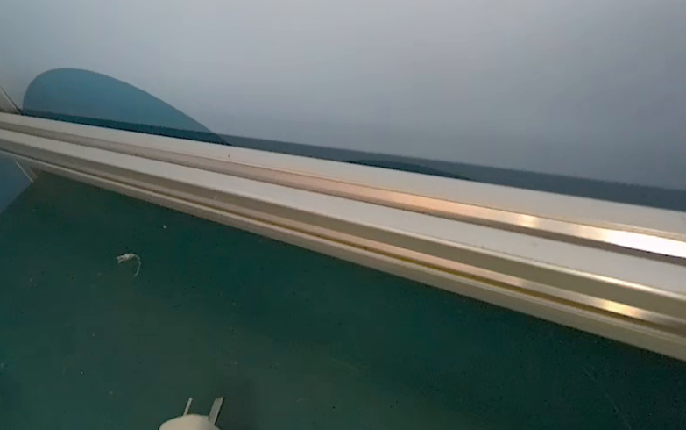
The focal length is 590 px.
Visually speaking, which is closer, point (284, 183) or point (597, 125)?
point (597, 125)

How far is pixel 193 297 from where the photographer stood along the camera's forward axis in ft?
1.292

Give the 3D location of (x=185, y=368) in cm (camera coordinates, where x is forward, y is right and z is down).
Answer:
(35.2, -9.7, 8.5)

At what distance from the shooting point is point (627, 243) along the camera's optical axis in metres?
0.202

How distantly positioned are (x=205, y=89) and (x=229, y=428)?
194mm

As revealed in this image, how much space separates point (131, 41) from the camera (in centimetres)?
38.7

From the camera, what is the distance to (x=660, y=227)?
0.198m

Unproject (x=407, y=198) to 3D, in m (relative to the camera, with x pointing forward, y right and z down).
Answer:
(0.251, 0.026, -0.007)

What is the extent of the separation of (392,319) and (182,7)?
205 mm

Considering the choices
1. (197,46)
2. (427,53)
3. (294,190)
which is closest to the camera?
(427,53)

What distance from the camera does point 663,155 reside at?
9.25 inches

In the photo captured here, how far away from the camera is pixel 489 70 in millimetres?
252

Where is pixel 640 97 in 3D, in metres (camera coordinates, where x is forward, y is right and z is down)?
(0.225, 0.106, -0.040)

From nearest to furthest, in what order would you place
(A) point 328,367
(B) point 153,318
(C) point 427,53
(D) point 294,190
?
1. (C) point 427,53
2. (D) point 294,190
3. (A) point 328,367
4. (B) point 153,318

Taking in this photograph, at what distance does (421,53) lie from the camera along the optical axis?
0.865ft

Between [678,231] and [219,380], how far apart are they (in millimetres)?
240

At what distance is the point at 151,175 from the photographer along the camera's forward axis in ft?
1.164

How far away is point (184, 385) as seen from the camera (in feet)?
1.130

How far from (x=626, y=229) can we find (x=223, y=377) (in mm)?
225

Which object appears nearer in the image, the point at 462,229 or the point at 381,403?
the point at 462,229

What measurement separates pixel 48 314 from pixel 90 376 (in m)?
0.097

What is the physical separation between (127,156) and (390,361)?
212 mm
